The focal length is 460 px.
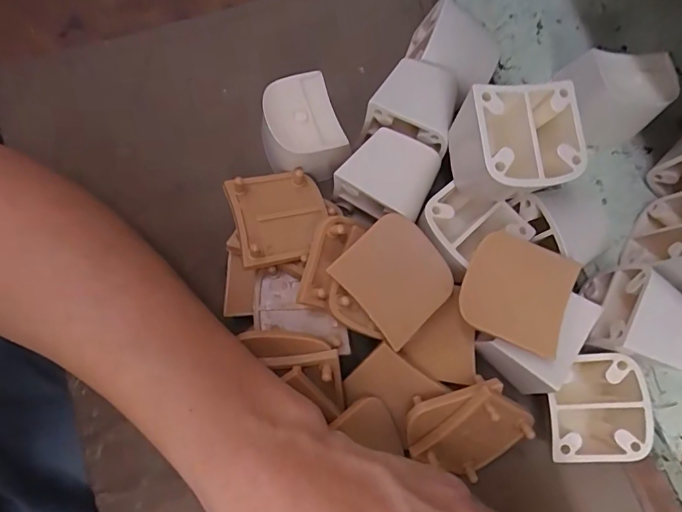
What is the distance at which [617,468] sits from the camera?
0.268 m

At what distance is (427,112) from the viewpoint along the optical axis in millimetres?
246

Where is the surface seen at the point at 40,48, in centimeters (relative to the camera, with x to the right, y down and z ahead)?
(-18.9, -13.0, 28.8)

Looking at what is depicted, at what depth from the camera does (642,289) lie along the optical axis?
22.4 centimetres

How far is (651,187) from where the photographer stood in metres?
0.287

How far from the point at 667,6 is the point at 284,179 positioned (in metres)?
0.295

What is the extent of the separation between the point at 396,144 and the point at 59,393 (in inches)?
12.48

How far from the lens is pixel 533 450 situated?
0.268 meters

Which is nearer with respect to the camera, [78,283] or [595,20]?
[78,283]

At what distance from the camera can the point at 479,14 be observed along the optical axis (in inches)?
11.77

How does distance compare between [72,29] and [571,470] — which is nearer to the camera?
[571,470]

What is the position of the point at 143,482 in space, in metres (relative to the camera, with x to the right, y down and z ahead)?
(-0.104, 0.120, 0.242)

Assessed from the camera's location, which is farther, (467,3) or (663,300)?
(467,3)

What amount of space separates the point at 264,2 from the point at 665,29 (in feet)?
0.893

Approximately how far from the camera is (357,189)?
23.7 cm

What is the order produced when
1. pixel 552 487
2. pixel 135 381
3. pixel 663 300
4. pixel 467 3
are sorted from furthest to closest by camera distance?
pixel 467 3
pixel 552 487
pixel 663 300
pixel 135 381

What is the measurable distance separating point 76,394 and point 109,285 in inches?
4.29

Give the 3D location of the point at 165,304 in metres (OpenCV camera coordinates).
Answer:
(-0.071, 0.020, 0.186)

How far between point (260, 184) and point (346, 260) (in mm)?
74

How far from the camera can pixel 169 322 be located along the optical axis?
0.181m

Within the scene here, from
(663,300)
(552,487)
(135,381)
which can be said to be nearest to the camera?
(135,381)

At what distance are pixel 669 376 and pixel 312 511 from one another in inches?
9.18

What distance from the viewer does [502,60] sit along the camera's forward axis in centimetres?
29.4
